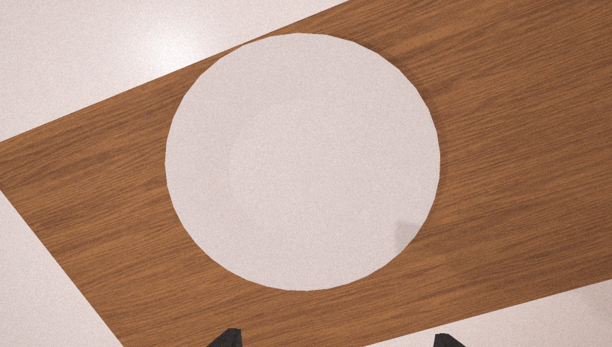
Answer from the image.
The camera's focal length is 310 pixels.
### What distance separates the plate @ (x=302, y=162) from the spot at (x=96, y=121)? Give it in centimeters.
The distance is about 19 centimeters.

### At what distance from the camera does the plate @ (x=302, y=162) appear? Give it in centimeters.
I'd say 29 centimeters.

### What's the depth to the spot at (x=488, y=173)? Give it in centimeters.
It's 30 centimeters away.

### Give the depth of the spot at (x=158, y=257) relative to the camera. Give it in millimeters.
Depth: 331 millimeters.

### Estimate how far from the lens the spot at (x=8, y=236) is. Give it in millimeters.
The depth is 320 millimeters.

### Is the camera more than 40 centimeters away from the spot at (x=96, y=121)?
No

